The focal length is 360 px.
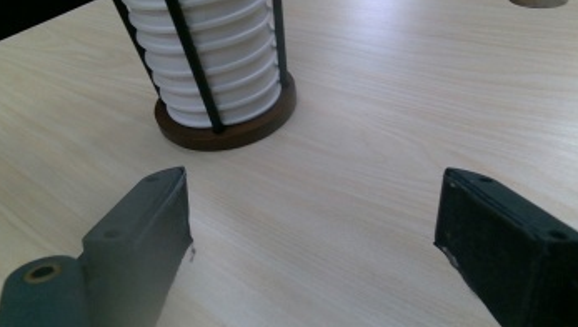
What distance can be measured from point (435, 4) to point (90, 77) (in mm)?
353

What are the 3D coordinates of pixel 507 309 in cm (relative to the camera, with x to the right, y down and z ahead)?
(4.6, 3.1, 7.7)

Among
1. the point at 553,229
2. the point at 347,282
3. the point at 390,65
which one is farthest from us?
the point at 390,65

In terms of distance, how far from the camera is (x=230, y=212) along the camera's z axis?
0.661ft

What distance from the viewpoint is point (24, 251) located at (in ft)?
0.649

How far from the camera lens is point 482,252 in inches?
3.31

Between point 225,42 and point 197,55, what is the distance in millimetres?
18

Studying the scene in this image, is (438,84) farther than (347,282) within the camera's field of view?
Yes

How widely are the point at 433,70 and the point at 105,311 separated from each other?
280 mm

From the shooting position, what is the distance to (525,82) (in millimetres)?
258

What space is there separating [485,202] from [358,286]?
0.303 ft

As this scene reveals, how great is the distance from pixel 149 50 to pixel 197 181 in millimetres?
84

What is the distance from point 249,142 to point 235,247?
8.1 cm

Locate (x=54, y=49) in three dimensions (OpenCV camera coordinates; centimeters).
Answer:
(-27.1, -13.2, 41.0)

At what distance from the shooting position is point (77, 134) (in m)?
0.277

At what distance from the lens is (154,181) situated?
9.0 centimetres

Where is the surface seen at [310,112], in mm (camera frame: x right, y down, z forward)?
(16, -37, 262)

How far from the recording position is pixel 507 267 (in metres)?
0.076

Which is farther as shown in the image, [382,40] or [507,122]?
[382,40]

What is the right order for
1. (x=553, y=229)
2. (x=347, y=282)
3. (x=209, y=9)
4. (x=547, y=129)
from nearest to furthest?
1. (x=553, y=229)
2. (x=347, y=282)
3. (x=209, y=9)
4. (x=547, y=129)

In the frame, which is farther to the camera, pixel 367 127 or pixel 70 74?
pixel 70 74

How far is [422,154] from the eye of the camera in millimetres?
218

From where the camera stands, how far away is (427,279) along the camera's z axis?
16.1 centimetres
